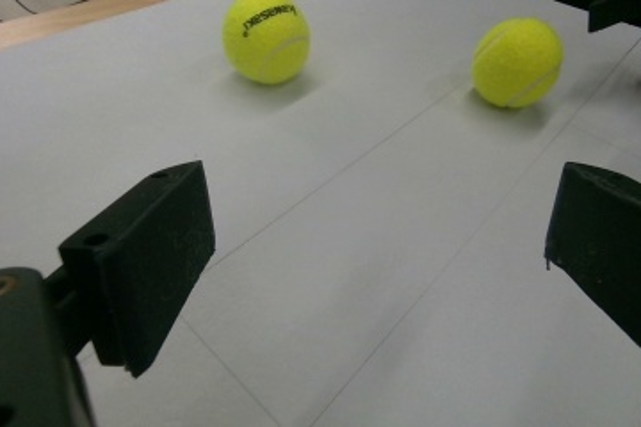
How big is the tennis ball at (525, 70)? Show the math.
Physical span: about 6.4 cm
Edge pixels: (488, 33), (547, 92)
Span in pixels = sqrt((547 - 488)^2 + (92 - 33)^2) = 83 px
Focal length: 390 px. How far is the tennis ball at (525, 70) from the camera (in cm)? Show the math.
Depth = focal length * physical span / span in pixels = 390 * 6.4 / 83 = 30.1 cm
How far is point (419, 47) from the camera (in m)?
0.381
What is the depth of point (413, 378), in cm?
17.5
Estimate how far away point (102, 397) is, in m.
0.157
